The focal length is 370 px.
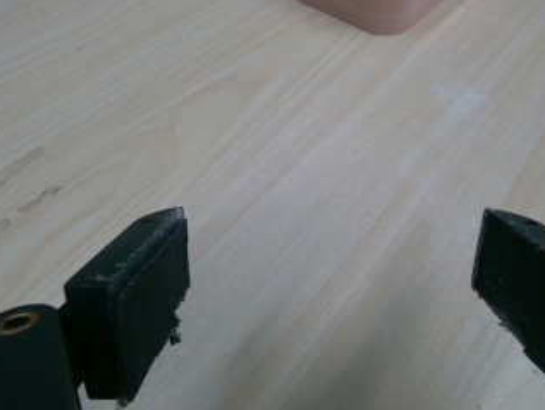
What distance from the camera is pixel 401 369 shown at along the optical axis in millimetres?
130

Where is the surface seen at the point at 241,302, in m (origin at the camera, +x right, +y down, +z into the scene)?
(-0.012, 0.038, 0.146)

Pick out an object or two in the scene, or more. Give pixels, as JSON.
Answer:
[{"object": "dish", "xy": [373, 11]}]

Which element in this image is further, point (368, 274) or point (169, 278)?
point (368, 274)

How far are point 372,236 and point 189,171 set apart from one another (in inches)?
3.50

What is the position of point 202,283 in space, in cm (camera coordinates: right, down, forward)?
(-2.8, 3.1, 15.0)

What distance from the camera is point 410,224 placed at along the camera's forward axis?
0.521 ft

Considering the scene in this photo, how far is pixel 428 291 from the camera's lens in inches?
5.64

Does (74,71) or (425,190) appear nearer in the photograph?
(425,190)

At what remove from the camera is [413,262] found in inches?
5.90

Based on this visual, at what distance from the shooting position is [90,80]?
0.214 metres

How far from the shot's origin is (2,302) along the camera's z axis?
151mm

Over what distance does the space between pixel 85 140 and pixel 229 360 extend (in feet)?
0.426

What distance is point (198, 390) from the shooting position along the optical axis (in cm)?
13.1

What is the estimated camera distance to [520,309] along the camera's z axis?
0.259ft

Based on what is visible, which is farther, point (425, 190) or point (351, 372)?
point (425, 190)

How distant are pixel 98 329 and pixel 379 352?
10.0 cm

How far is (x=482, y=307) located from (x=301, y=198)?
8.5 centimetres
